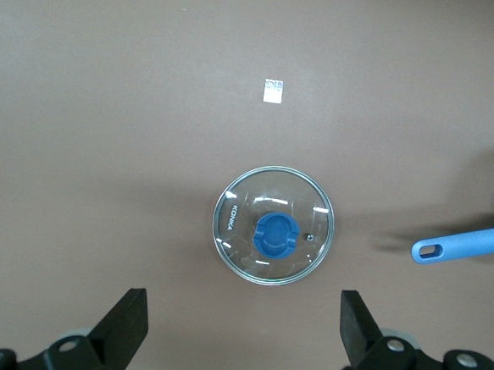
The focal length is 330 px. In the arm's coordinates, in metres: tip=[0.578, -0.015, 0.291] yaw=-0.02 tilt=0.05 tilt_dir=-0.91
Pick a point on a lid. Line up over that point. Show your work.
Lid: at (274, 214)
Where the gripper would land: (252, 189)
Error right in the image ≈ 0.027 m
Error up in the image ≈ -0.022 m
Image right, in the arm's axes = (cos(yaw), sin(yaw)) = (cos(-0.02), sin(-0.02)) = (1.000, -0.020)
Image up, in the arm's axes = (-sin(yaw), cos(yaw)) = (0.020, 1.000)
Move = error right × image right + error up × image up = 0.027 × (1.000, -0.020) + (-0.022) × (0.020, 1.000) = (0.027, -0.023) m
Goal = tip + move = (0.578, -0.015) + (0.027, -0.023) = (0.605, -0.038) m
Distance to move = √(0.027² + (-0.023)²) = 0.035 m
Lined up to begin with (within 0.02 m)? 0.035 ≥ 0.02, so no
